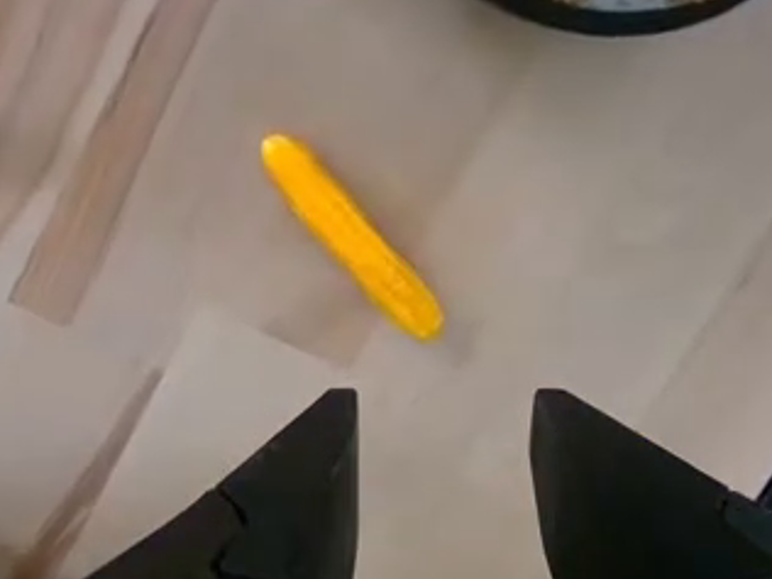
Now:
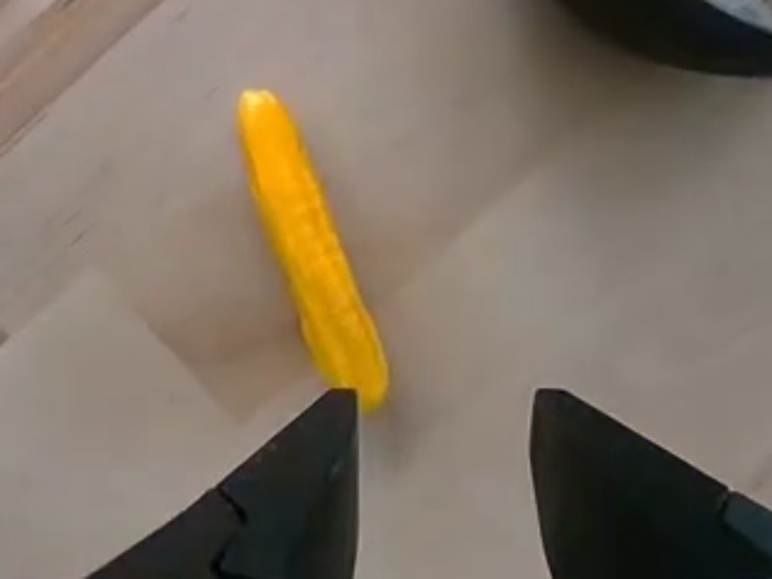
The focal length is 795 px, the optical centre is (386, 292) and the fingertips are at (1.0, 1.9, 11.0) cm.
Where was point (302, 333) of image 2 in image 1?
[369, 300]
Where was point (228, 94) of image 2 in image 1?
[253, 147]
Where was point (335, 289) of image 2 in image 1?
[383, 267]
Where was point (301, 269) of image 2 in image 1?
[353, 260]
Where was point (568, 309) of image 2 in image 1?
[557, 211]
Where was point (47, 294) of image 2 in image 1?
[179, 332]
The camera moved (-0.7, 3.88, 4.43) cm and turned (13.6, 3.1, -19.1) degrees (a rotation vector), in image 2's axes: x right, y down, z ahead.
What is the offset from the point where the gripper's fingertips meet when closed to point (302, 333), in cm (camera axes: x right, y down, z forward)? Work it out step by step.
In image 1: (369, 300)
Lens distortion: small
With the camera's turn undone = (369, 300) rotated by (-13.6, -3.1, 19.1) degrees = (292, 476)
Parallax in y = 476 − 333 = 143 px
Pixels from centre = 476 − 292 = 184 px
Depth = (focal length × move down − pixels from centre × move ahead) / parallax = (795 × 3.88 − 184 × 4.43) / 143 = (3084.6 − 815.12) / 143 = 2269.48 / 143 = 15.9 cm
Right of the camera = (x − centre x) × depth / focal length = (302 − 386) × 15.9 / 795 = -1.7 cm
Down from the camera = (y − centre y) × depth / focal length = (333 − 292) × 15.9 / 795 = 0.8 cm
Offset = (right, down, depth) − fingertips = (-1.7, 0.8, 15.9) − (1.0, 1.9, 11.0) = (-2.7, -1.1, 4.9) cm
Would the fingertips close on that exact spot? no
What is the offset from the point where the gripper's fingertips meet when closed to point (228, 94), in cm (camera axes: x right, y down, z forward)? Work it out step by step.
In image 1: (253, 147)
Lens distortion: small
With the camera's turn undone = (253, 147) rotated by (-13.6, -3.1, 19.1) degrees = (236, 291)
Parallax in y = 291 − 94 = 197 px
Pixels from centre = 291 − 292 = -1 px
Depth = (focal length × move down − pixels from centre × move ahead) / parallax = (795 × 3.88 − (-1) × 4.43) / 197 = (3084.6 − (-4.43)) / 197 = 3089.03 / 197 = 15.7 cm
Right of the camera = (x − centre x) × depth / focal length = (228 − 386) × 15.7 / 795 = -3.1 cm
Down from the camera = (y − centre y) × depth / focal length = (94 − 292) × 15.7 / 795 = -3.9 cm
Offset = (right, down, depth) − fingertips = (-3.1, -3.9, 15.7) − (1.0, 1.9, 11.0) = (-4.1, -5.8, 4.7) cm
Would the fingertips close on that exact spot? no
